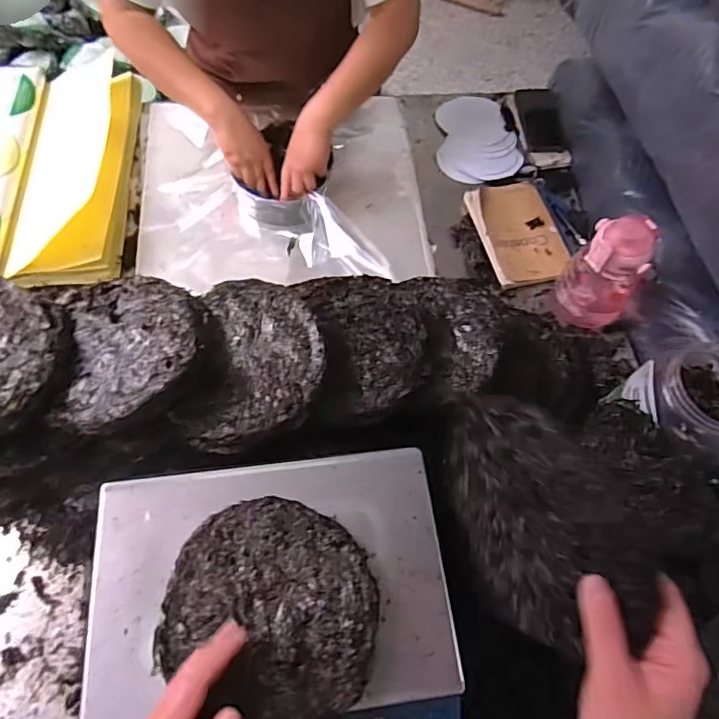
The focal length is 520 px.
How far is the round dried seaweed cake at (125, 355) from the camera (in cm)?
57.0
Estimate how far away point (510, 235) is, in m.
0.913
